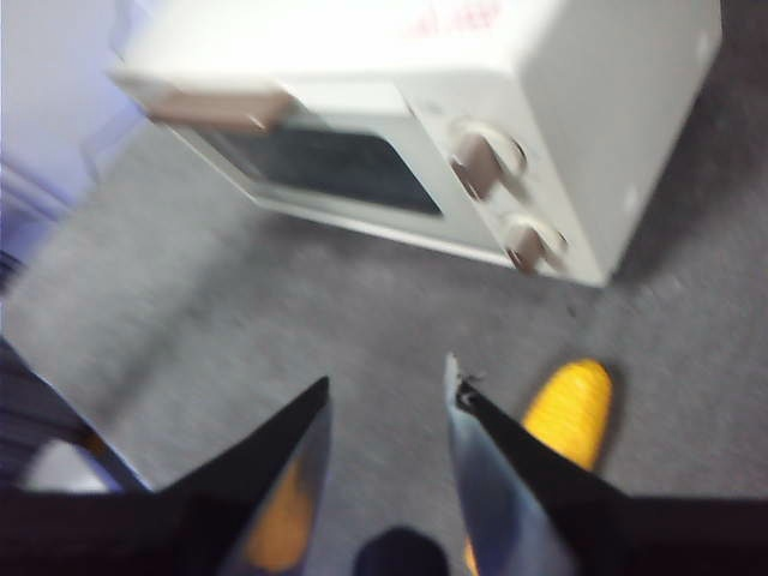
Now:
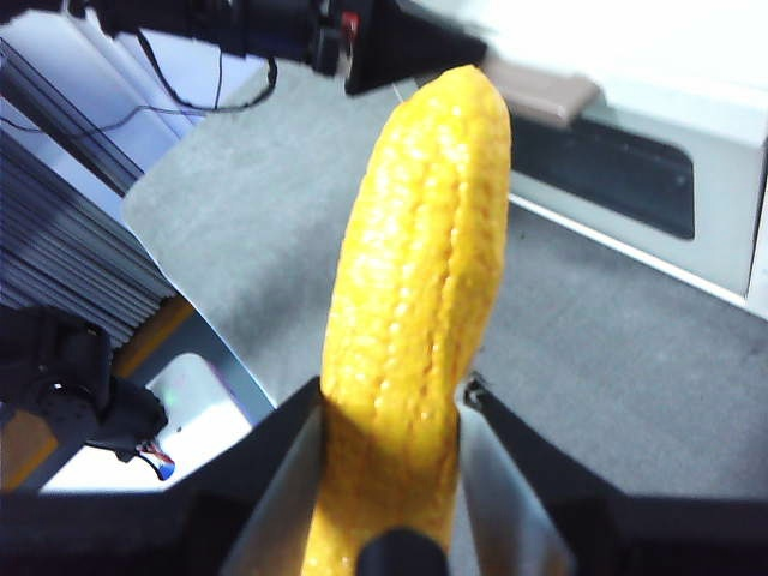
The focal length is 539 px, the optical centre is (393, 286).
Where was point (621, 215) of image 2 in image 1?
[389, 207]
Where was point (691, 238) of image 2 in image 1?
[442, 214]
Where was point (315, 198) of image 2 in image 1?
[164, 261]
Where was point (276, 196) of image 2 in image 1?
[130, 267]
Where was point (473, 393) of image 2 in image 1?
on the gripper
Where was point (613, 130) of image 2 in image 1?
[328, 133]
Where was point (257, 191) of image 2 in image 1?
[113, 267]
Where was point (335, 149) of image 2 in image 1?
[180, 209]
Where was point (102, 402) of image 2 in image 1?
out of view
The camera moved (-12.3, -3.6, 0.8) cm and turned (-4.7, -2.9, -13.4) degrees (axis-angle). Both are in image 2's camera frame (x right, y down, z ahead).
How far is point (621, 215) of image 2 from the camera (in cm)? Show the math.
In image 1: (389, 207)
Lens distortion: small
Without the rotation = (389, 207) rotated by (4.7, 2.9, 13.4) degrees = (440, 166)
Parallax in x = 440 - 621 = -181 px
Pixels from centre = 440 - 393 = 47 px
Depth = (focal length * move right - pixels from centre * move ahead) / parallax = (539 * (-12.3) - 47 * 0.8) / (-181) = (-6629.7 - 37.6) / (-181) = -6667.3 / (-181) = 36.8 cm
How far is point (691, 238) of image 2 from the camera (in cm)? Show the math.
In image 1: (442, 214)
Lens distortion: small
Without the rotation = (442, 214) rotated by (4.7, 2.9, 13.4) degrees = (491, 185)
Parallax in x = 491 - 691 = -200 px
Pixels from centre = 491 - 393 = 98 px
Depth = (focal length * move right - pixels from centre * move ahead) / parallax = (539 * (-12.3) - 98 * 0.8) / (-200) = (-6629.7 - 78.4) / (-200) = -6708.1 / (-200) = 33.5 cm
